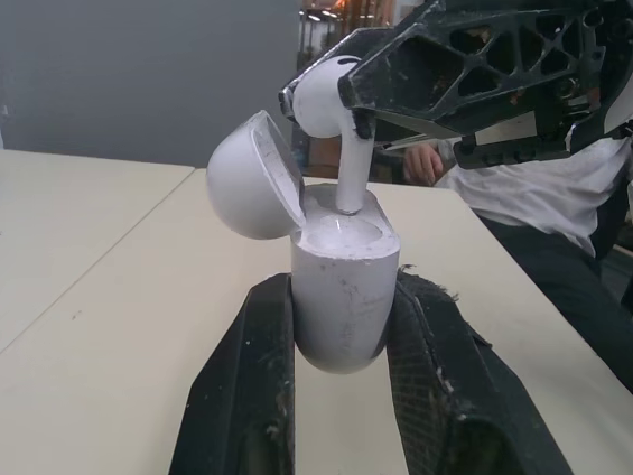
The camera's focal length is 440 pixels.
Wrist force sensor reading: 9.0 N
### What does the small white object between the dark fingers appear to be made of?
It appears to be made of smooth, glossy plastic.

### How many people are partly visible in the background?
One person is partly visible in the background.

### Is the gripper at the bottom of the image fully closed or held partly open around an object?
The gripper is held partly open, with its fingers on either side of a white object.

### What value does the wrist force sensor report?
9.0 N

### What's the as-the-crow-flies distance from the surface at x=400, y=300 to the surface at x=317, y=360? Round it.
2 centimeters

